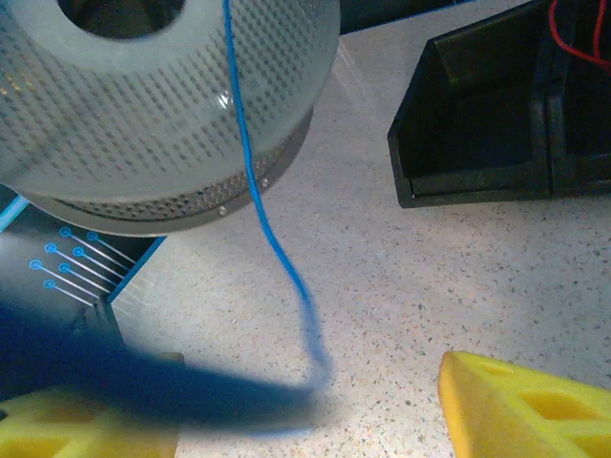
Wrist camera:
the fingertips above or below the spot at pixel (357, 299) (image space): below
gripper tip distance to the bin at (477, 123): 364 mm
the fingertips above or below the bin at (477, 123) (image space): below
